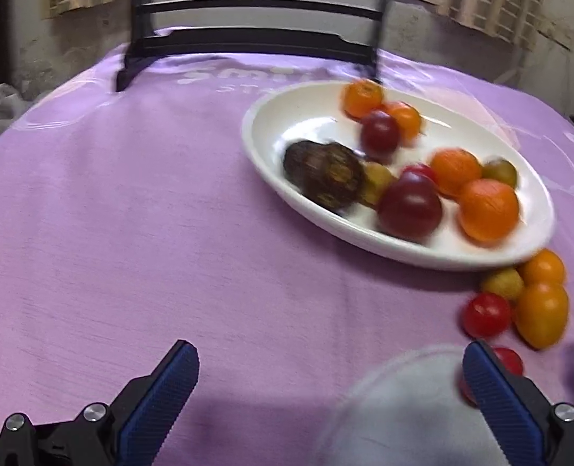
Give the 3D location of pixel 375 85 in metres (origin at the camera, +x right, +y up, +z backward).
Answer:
(0.084, 0.150, -0.297)

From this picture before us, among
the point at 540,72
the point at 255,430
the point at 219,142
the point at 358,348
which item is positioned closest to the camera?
the point at 255,430

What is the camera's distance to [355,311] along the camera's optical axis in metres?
0.165

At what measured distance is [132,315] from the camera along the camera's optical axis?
0.155 m

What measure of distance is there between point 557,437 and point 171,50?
54.2 centimetres

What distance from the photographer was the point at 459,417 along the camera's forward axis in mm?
123

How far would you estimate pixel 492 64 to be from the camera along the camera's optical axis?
869 millimetres

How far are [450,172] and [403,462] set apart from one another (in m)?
0.194

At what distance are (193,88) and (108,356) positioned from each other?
0.310m

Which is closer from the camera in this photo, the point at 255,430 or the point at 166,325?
the point at 255,430

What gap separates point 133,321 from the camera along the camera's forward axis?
153 millimetres

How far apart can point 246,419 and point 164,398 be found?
5.3 centimetres

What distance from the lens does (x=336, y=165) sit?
0.185 meters

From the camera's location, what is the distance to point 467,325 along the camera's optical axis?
15.0 centimetres

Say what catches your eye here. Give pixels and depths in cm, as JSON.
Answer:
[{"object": "plate", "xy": [282, 116], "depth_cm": 27.7}]

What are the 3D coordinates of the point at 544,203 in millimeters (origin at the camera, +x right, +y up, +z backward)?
(203, 28, -202)

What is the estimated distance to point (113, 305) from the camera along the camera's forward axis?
157mm

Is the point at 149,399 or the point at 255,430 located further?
the point at 255,430
